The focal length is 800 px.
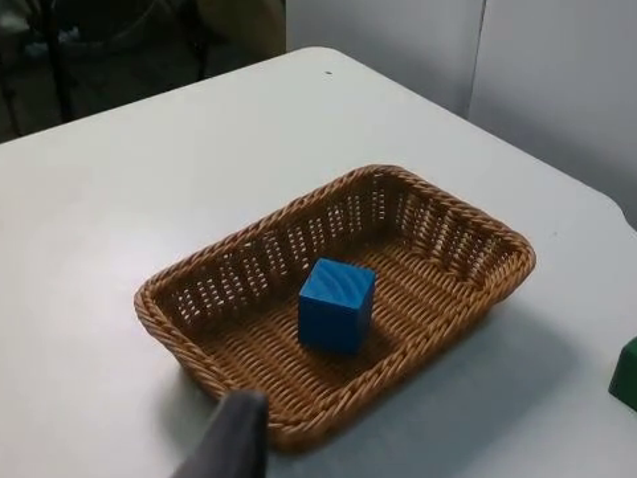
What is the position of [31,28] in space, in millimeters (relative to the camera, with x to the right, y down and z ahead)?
(-962, -706, 2695)

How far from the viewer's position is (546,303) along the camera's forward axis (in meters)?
0.725

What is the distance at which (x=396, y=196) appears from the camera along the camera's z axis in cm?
76.6

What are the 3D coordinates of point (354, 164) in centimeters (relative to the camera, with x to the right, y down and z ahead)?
(4.0, -8.3, 89.7)

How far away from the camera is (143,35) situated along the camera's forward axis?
2.917 meters

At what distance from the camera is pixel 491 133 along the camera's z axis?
1029 mm

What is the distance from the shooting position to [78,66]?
109.12 inches

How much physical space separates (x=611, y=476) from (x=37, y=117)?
2.263 meters

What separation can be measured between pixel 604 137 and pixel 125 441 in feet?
1.986

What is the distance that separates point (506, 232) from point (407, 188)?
0.349 ft

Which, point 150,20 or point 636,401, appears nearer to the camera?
point 636,401

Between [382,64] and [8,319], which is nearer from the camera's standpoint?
[8,319]

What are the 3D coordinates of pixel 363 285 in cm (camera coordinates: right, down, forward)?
(3.6, 3.7, 63.7)

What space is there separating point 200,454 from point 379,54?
109.8 centimetres

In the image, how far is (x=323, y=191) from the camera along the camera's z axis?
28.97 inches

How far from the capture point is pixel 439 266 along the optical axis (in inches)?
29.25

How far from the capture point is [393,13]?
3.590 ft

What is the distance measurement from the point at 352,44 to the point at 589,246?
0.537m

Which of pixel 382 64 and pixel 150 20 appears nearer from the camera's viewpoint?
pixel 382 64

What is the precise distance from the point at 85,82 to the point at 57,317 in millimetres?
2153

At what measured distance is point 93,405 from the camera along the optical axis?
24.15 inches

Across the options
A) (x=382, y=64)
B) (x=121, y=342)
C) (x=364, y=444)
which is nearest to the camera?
(x=364, y=444)

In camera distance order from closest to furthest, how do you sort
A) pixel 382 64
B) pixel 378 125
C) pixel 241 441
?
pixel 241 441
pixel 378 125
pixel 382 64
